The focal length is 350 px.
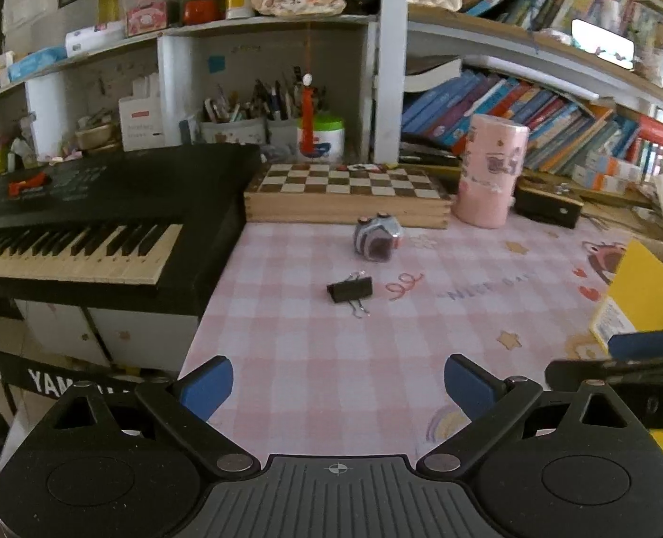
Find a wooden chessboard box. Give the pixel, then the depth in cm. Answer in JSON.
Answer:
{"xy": [346, 198], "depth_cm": 46.5}

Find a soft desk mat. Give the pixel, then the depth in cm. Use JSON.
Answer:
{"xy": [433, 326], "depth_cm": 32.2}

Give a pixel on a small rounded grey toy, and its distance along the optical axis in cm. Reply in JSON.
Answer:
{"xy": [377, 239], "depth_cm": 39.4}

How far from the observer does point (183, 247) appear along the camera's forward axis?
394mm

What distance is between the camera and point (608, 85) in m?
0.603

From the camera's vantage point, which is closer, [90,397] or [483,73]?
[90,397]

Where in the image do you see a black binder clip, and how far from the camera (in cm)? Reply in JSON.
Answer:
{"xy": [350, 289], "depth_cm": 34.7}

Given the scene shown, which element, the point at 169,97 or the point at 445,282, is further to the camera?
the point at 169,97

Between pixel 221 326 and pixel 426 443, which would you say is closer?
pixel 426 443

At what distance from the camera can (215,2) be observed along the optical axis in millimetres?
470

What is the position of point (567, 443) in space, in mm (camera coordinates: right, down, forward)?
(50, 37, 56)

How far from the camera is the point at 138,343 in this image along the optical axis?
3.091ft

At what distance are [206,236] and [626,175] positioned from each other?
2.848 ft

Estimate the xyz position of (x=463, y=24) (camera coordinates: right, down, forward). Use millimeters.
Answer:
(219, -414, 462)

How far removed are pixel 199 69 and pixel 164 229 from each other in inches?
19.60

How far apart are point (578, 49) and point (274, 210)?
0.639m

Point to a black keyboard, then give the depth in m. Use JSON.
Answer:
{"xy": [92, 227], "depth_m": 0.444}

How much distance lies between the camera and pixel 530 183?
0.527 metres

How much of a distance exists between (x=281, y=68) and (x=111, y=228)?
0.542m

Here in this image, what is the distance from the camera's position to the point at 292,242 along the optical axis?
1.458 feet

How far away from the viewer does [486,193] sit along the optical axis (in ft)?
1.540

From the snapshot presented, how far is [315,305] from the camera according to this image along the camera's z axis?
13.60 inches

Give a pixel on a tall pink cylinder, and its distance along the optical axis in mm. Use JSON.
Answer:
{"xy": [493, 170], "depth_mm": 449}
